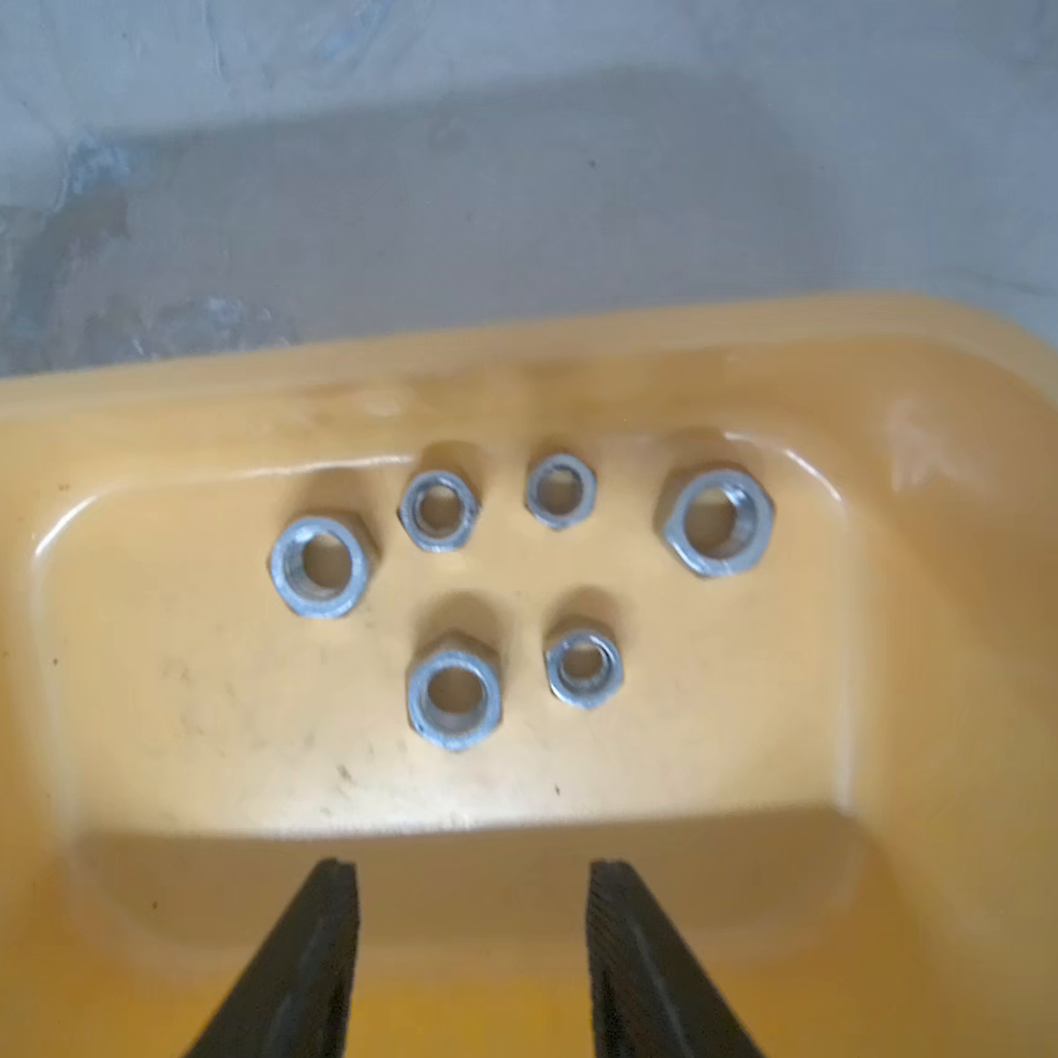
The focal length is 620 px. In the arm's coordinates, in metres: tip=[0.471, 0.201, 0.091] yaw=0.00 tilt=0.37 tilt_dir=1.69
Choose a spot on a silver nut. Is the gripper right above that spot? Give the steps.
Silver nut: at (455, 725)
Going straight down, the gripper lands at: (486, 742)
Offset right in the picture ≈ -0.008 m
Offset up in the picture ≈ 0.003 m
Picture right, in the arm's axes = (cos(yaw), sin(yaw)) = (cos(0.00), sin(0.00)) = (1.000, 0.000)
Picture up, in the arm's axes = (-sin(yaw), cos(yaw)) = (0.000, 1.000)
Move = offset right × picture right + offset up × picture up = -0.008 × (1.000, 0.000) + 0.003 × (0.000, 1.000) = (-0.008, 0.003) m
New position = tip + move = (0.471, 0.201) + (-0.008, 0.003) = (0.463, 0.204) m
Distance to move = √((-0.008)² + 0.003²) = 0.009 m
Lined up (within 0.02 m)? 0.009 < 0.02, so yes
